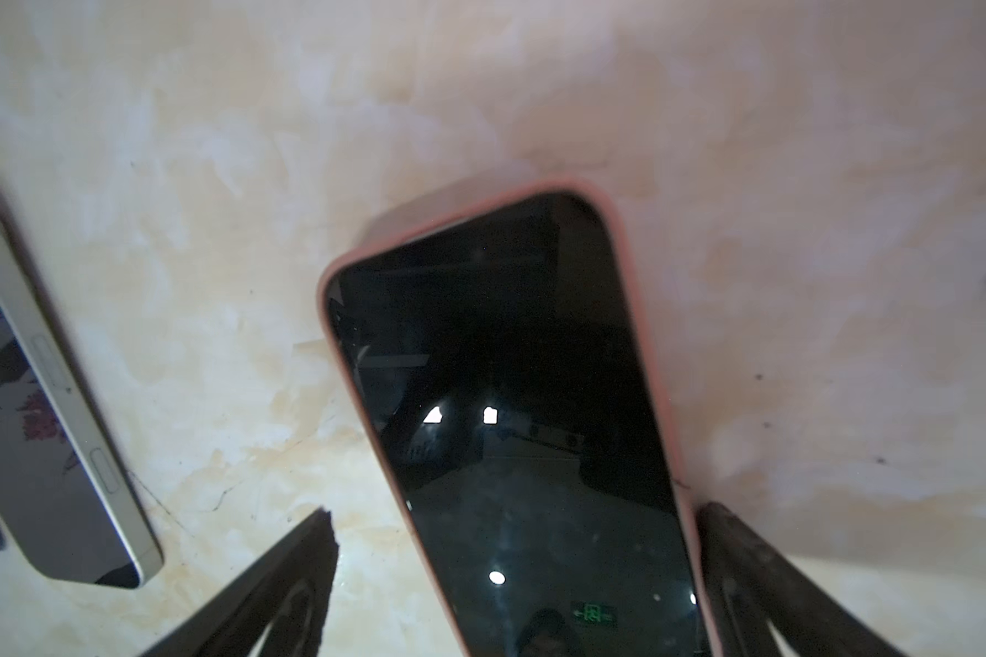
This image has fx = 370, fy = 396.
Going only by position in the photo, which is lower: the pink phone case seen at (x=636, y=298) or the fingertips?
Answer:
the fingertips
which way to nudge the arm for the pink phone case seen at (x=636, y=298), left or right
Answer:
right
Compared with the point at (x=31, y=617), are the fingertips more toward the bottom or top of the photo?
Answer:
top
